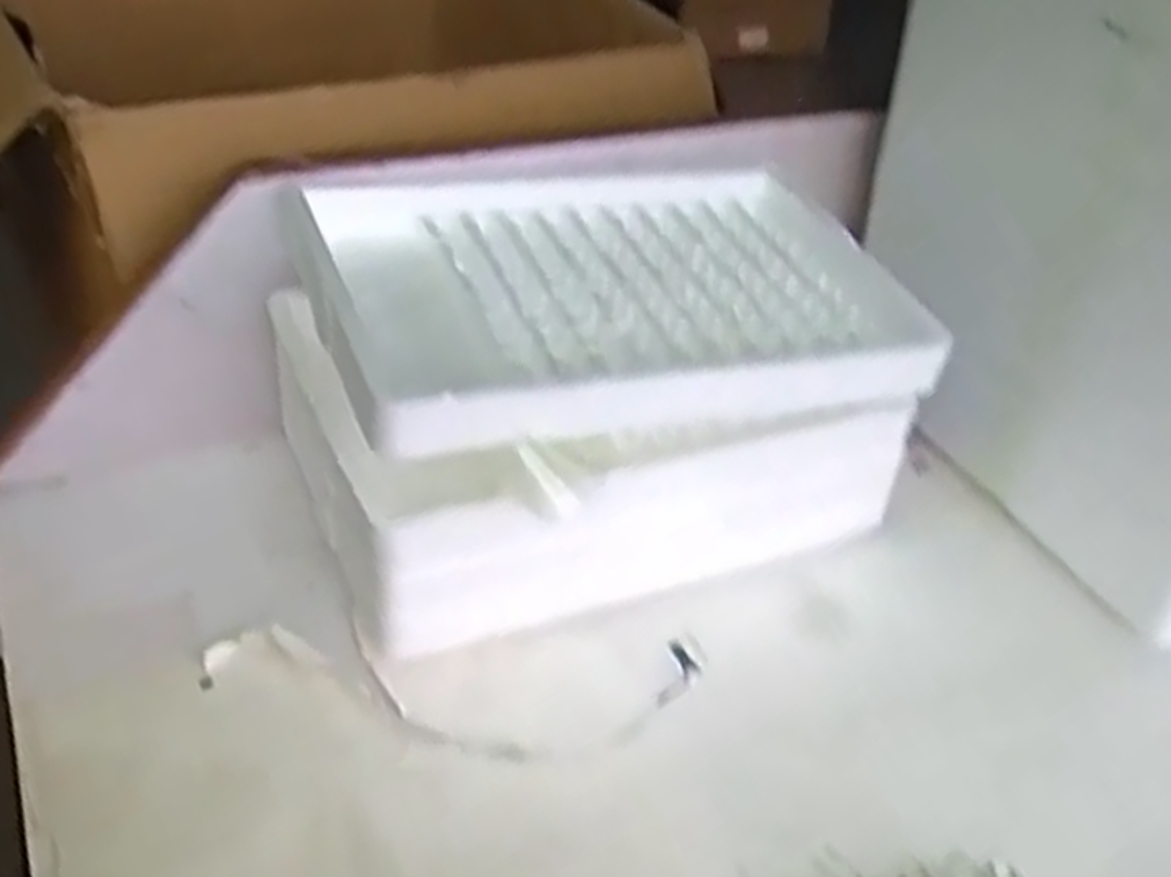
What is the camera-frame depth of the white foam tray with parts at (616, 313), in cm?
50.8
